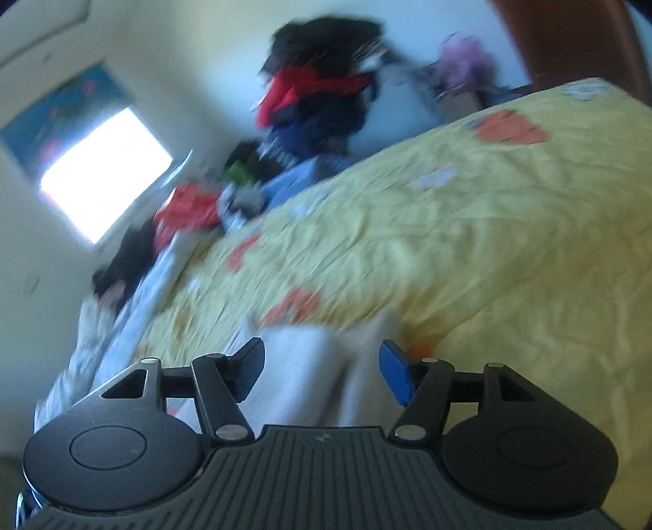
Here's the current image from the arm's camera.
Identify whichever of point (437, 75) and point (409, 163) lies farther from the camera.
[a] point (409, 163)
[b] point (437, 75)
[b] point (437, 75)
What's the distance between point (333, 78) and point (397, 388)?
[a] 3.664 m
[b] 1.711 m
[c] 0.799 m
[b] 1.711 m
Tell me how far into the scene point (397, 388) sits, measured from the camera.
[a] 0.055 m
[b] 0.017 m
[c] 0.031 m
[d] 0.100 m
[d] 0.100 m
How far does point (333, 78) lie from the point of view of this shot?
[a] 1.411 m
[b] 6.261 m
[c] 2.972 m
[a] 1.411 m
